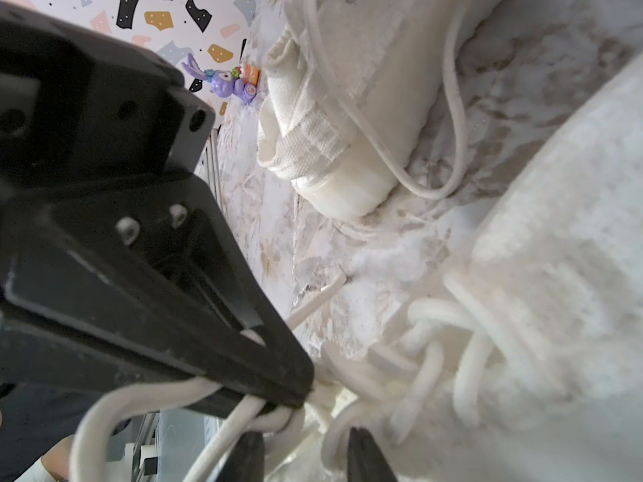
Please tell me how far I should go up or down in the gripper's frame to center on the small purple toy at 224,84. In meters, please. Up: 0.065 metres
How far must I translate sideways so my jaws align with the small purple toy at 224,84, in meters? Left: 0.105 metres
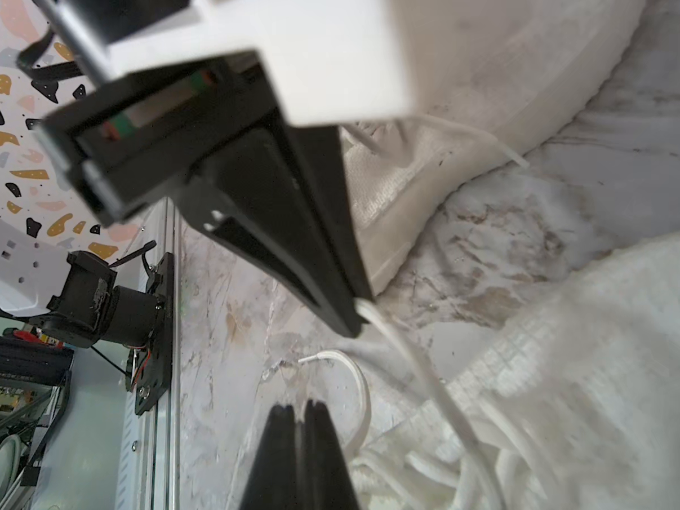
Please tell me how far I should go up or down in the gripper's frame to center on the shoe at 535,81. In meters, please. Up: 0.058 metres
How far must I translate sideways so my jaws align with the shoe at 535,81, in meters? Right: 0.109 metres
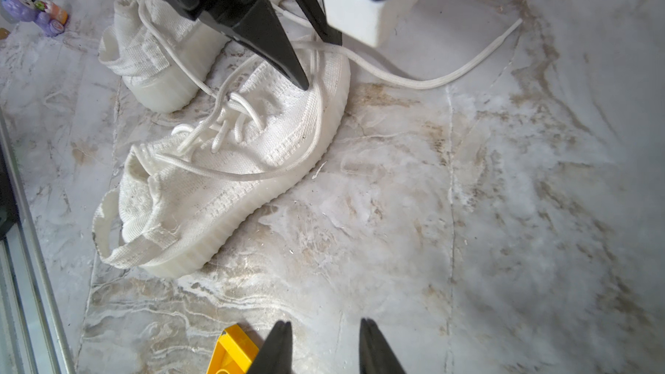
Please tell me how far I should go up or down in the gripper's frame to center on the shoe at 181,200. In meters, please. Up: 0.004 metres
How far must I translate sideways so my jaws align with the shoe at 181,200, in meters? Left: 0.103 metres
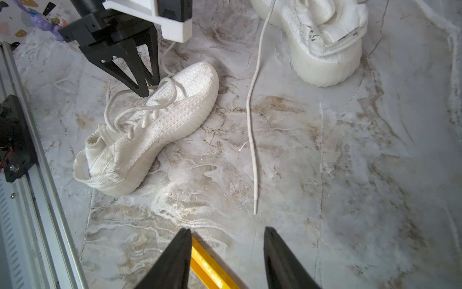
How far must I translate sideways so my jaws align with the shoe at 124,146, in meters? Left: 0.132 metres
